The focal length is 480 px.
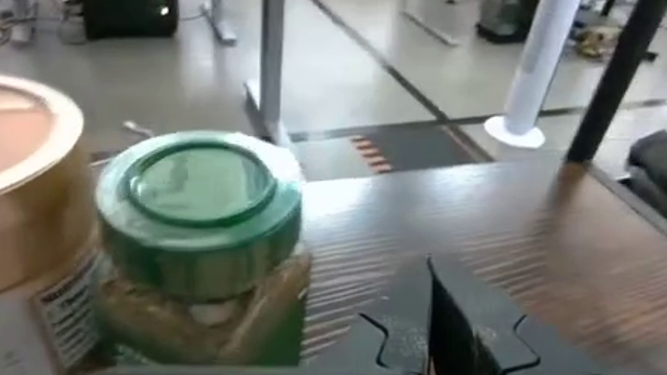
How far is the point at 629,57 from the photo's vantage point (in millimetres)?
315

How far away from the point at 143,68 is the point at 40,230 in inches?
103.88

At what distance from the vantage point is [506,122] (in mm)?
2324

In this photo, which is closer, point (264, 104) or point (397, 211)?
point (397, 211)

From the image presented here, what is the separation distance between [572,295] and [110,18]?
2.991 metres

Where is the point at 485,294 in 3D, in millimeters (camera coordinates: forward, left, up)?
(80, -26, -18)

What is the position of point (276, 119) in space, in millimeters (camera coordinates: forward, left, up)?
(2058, 233, 286)

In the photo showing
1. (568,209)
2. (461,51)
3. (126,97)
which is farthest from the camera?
(461,51)

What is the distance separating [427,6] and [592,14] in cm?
127.5

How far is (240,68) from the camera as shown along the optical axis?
2646 millimetres

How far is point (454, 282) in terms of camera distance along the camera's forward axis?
0.086 m

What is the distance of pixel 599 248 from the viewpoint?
0.277 metres

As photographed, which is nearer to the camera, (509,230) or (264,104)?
(509,230)

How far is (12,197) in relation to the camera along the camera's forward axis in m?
0.100

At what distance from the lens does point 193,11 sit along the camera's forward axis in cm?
328.5

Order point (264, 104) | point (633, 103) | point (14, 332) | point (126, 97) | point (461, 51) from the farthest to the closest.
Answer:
point (461, 51), point (633, 103), point (126, 97), point (264, 104), point (14, 332)

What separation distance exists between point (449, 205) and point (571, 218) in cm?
8.2

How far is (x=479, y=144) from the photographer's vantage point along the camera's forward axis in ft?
7.313

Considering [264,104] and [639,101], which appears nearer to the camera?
[264,104]

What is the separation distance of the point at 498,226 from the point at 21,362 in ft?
0.793

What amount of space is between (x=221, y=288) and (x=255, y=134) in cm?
205.6

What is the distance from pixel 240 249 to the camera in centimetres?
9.9

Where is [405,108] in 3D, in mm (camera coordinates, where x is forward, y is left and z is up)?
(2460, -376, 404)
